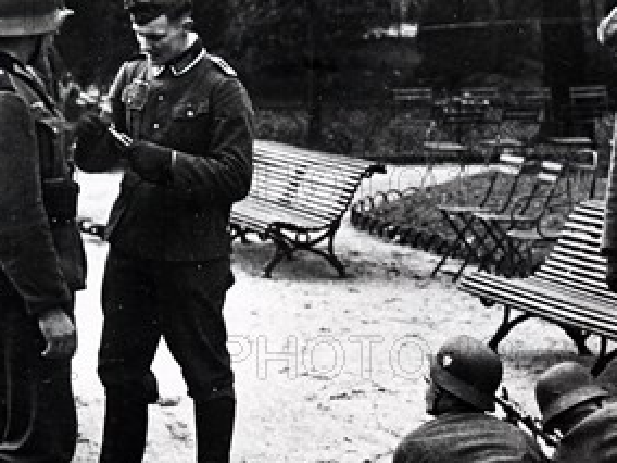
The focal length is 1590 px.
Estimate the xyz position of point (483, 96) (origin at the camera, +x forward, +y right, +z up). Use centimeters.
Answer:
(591, 65, 50)

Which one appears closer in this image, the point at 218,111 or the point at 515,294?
the point at 218,111

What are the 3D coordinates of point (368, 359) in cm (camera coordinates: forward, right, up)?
(629, 24, -51)

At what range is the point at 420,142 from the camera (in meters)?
6.02

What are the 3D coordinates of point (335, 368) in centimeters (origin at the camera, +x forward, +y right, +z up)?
(639, 11, -55)

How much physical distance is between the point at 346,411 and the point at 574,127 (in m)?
1.44

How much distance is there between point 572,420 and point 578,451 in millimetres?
101

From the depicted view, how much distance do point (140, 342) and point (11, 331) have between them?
86 cm

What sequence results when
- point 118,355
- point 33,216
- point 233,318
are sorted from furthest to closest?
point 233,318
point 118,355
point 33,216

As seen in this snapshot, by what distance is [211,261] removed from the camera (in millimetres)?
5336

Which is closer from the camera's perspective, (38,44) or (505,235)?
(38,44)

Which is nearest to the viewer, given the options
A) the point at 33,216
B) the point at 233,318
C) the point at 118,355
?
the point at 33,216

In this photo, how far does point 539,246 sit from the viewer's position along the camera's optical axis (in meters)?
6.77

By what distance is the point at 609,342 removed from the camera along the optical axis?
6.66m

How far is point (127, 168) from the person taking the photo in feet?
17.1

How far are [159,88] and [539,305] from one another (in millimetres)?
1797

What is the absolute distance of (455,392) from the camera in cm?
473

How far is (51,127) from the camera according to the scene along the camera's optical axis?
15.2 feet

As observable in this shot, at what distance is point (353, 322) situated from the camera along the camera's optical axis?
6382mm

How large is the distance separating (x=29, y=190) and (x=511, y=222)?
7.84ft

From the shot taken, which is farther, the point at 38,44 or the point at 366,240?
the point at 366,240

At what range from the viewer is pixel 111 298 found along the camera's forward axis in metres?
5.41

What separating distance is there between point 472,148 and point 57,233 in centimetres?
186
